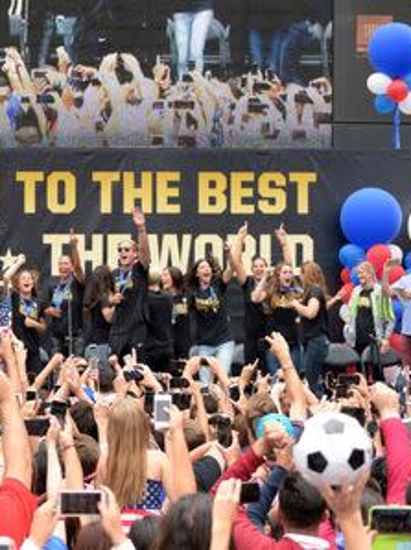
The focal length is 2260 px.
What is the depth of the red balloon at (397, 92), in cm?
2270.3
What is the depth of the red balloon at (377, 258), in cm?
2275.0
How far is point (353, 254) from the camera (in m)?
23.016
